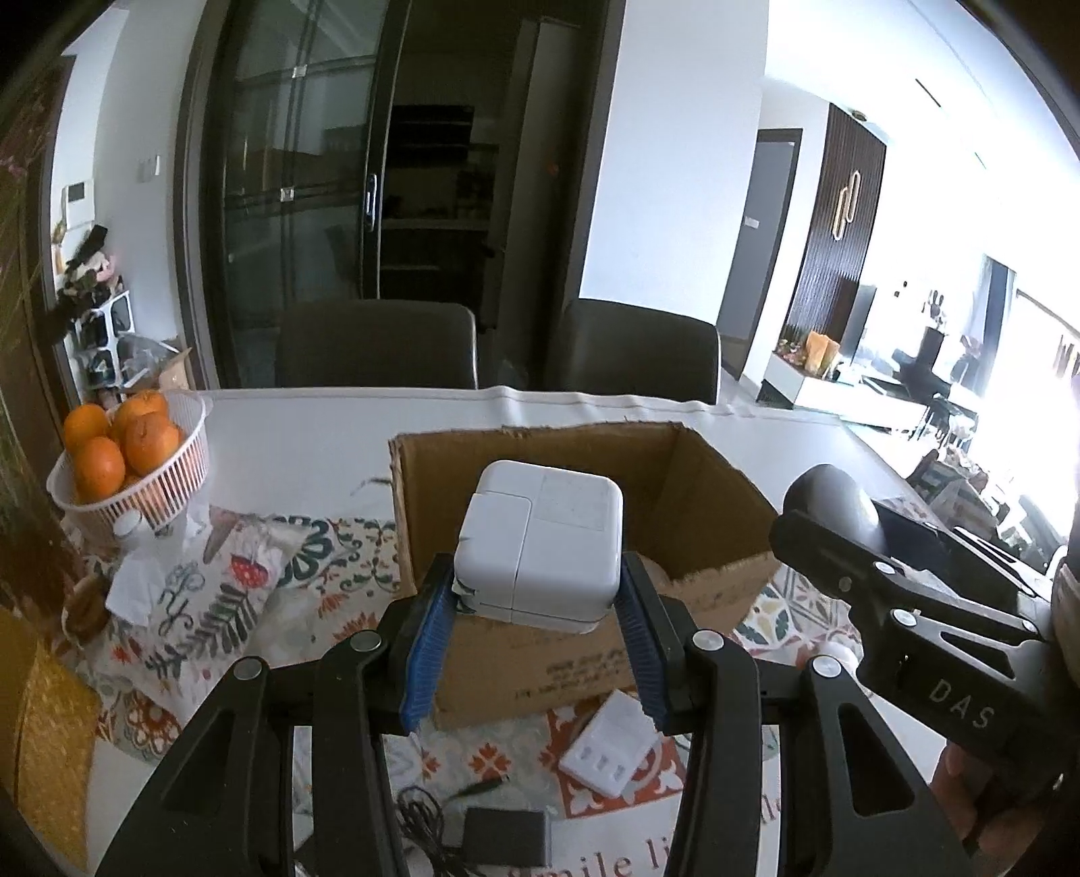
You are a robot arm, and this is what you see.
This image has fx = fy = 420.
Is the white square power adapter near (541, 540) on the right-hand or left-hand side of the open cardboard box near (709, 486) in this picture? Format: JSON
Answer:
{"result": "left"}
Does the white square power adapter near (541, 540) come in narrower than 30 millimetres? Format: JSON
Answer:
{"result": false}
To reach the white flat adapter near (611, 743), which vertical direction in the picture must the white square power adapter near (541, 540) travel? Format: JSON
Answer:
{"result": "down"}
Is the white square power adapter near (541, 540) supposed to come closer to the camera or go farther from the camera to get to the white flat adapter near (611, 743)? Format: JSON
Answer:
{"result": "farther"}
in the picture, is the white flat adapter near (611, 743) down or up relative to the open cardboard box near (709, 486)? Format: JSON
Answer:
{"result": "down"}
Tell me whether the white square power adapter near (541, 540) has to head closer to the camera or farther from the camera to reach the open cardboard box near (709, 486). Format: JSON
Answer:
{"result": "farther"}
